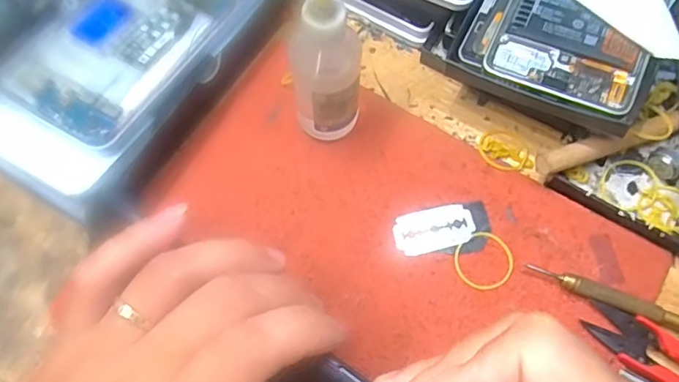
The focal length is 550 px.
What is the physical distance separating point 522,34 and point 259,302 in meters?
0.19

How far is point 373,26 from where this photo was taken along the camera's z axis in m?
0.34

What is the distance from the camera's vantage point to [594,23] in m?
0.28

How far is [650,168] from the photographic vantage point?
298 mm

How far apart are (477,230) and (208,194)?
14.3 cm

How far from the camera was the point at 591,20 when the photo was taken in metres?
0.28

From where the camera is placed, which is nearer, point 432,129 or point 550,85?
point 550,85

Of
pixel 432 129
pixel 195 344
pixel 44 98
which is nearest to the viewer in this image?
pixel 195 344

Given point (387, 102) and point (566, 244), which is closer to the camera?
point (566, 244)

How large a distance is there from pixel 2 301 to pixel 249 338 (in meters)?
0.18

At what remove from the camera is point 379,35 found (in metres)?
0.34

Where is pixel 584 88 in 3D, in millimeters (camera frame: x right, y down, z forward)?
(119, -50, 266)

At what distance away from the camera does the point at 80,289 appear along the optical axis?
0.19 metres

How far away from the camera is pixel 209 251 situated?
202 mm

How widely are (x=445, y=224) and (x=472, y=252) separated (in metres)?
0.02

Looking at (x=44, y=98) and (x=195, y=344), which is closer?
(x=195, y=344)

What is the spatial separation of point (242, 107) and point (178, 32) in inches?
2.06

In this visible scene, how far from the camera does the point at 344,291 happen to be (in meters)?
0.27

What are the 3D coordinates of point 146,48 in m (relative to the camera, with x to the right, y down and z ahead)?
(-0.101, -0.074, 0.286)

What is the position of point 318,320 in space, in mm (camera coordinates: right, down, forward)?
(-7, 44, 187)

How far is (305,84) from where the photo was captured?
0.26 m

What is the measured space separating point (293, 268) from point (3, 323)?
0.481 ft

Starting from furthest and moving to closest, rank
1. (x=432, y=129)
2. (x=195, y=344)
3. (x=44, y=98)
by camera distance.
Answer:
(x=432, y=129)
(x=44, y=98)
(x=195, y=344)
